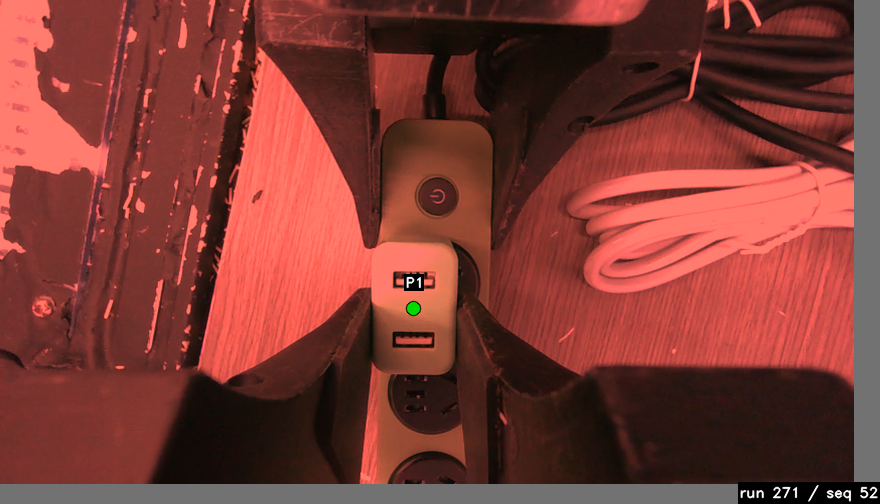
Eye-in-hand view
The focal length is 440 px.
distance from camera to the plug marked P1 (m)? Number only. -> 0.129
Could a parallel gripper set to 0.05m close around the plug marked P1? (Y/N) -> Y
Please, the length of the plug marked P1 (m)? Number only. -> 0.039
